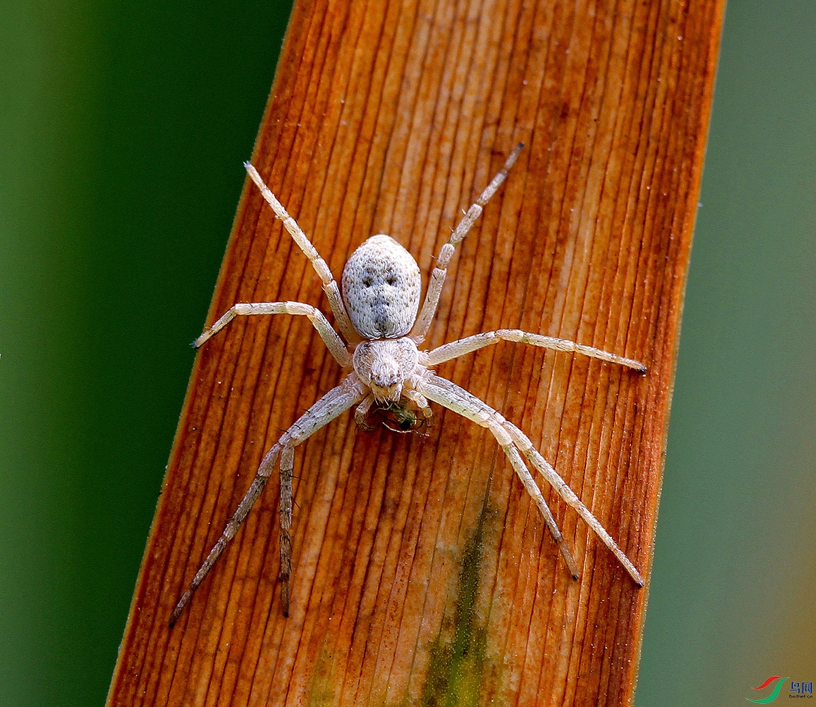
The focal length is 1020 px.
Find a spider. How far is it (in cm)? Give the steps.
Position in the image: (395, 372)
Opposite edges: (238, 303), (640, 575)
Span in pixels = √((640 − 238)² + (575 − 303)²) = 485 px
Actual span ≈ 1.8 cm
Distance = focal length × actual span / span in pixels = 1020 × 1.8 / 485 = 3.8 cm
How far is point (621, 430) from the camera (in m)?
0.033
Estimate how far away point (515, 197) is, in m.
0.036
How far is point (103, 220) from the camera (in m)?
0.040
